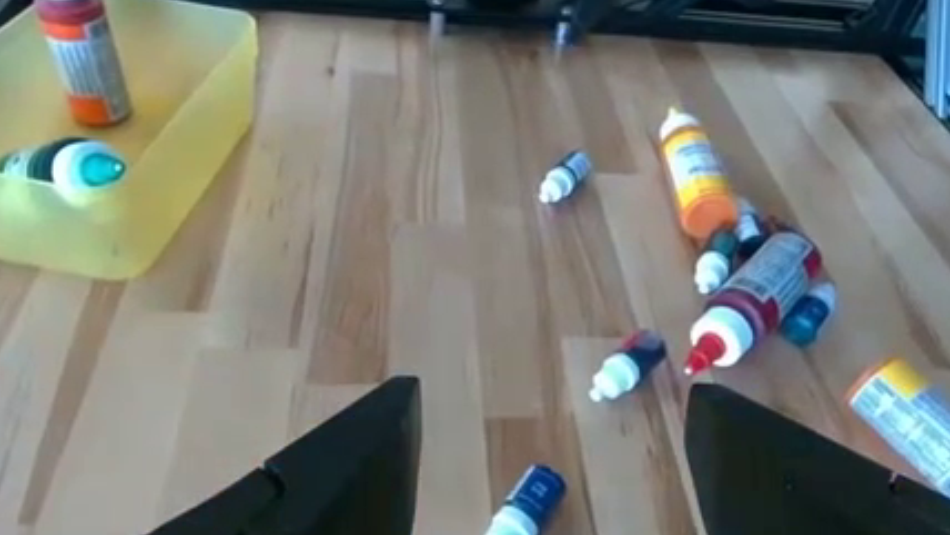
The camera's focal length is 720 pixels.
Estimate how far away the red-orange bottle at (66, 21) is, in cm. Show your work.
True span ~ 3.5 cm
Edges: (43, 30), (103, 9)
Span in the image = sqrt((103 - 43)**2 + (30 - 9)**2) = 64 px
Distance = focal length * true span / span in the image = 720 * 3.5 / 64 = 39.4 cm
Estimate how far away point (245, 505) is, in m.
0.065
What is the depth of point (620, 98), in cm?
56.4
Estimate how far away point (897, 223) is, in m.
0.492
